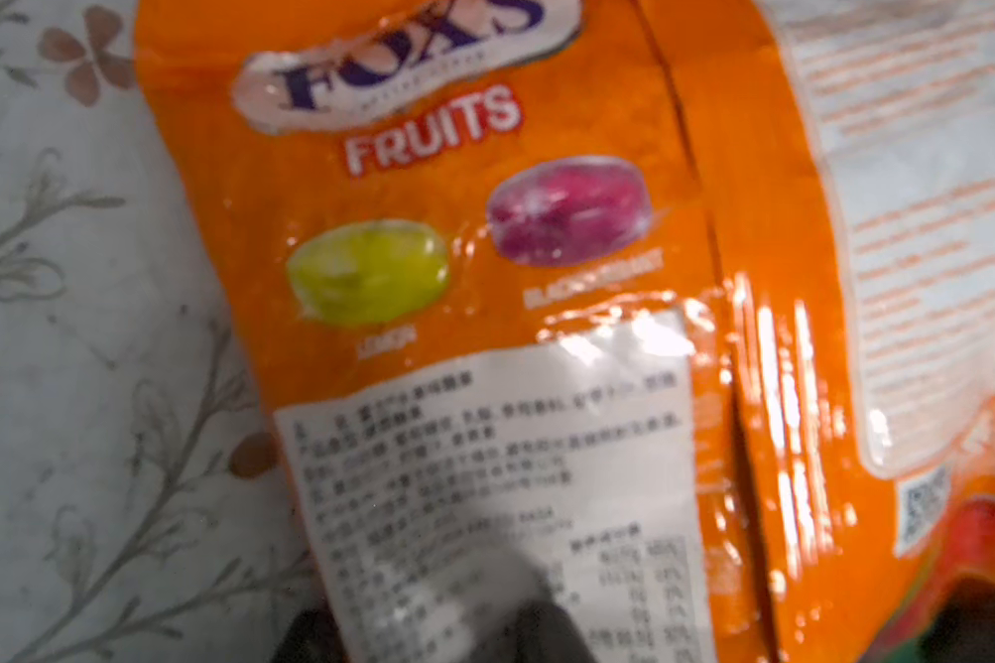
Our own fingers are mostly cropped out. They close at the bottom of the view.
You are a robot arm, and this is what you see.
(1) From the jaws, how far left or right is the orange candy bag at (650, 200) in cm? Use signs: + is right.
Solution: +2.6
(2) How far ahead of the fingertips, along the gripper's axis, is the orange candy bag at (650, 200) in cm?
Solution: 0.8
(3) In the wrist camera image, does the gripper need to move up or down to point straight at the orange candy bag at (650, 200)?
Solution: up
